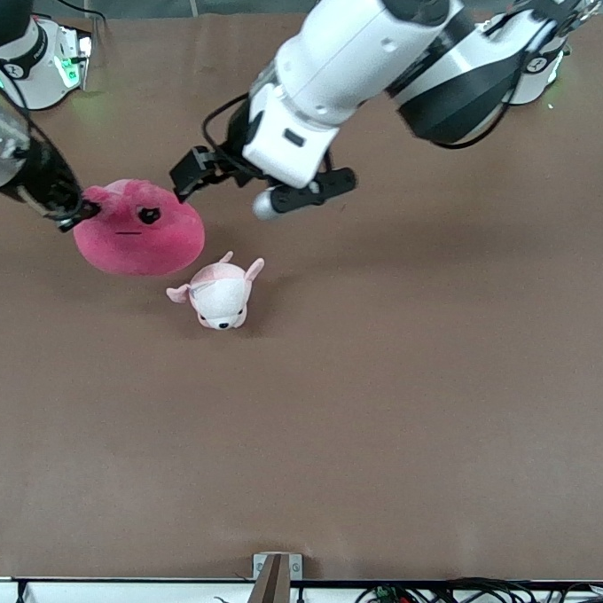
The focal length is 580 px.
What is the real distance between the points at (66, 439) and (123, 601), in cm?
28.7
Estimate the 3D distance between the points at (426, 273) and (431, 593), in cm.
56.2
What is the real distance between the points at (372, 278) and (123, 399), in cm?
52.3
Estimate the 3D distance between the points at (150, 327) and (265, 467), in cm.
33.9
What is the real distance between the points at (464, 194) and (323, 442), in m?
0.58
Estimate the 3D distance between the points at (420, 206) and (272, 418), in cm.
53.0
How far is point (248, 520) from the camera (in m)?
0.99
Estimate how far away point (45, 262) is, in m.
1.17
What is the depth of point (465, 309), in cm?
111.7
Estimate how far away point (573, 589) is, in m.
0.95
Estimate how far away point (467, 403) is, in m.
1.05
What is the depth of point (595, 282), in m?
1.13
